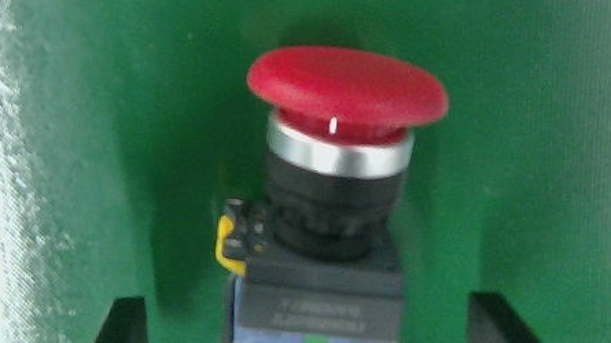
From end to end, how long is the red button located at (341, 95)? 41 mm
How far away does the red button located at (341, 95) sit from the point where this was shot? 125 mm
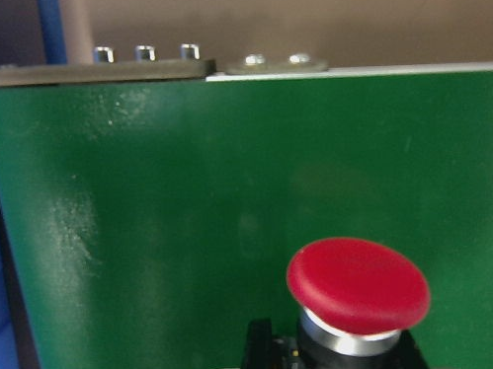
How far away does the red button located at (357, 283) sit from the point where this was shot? 127 mm
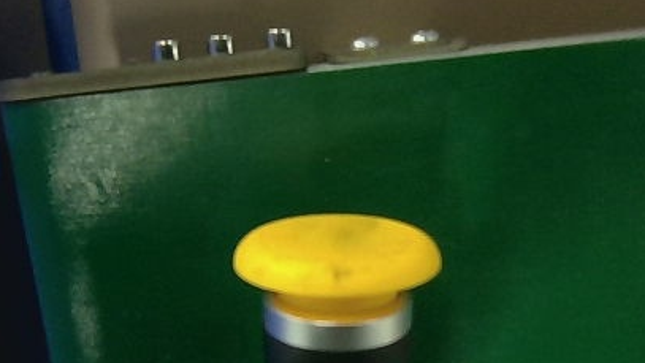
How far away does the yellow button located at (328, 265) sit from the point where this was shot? 143 mm
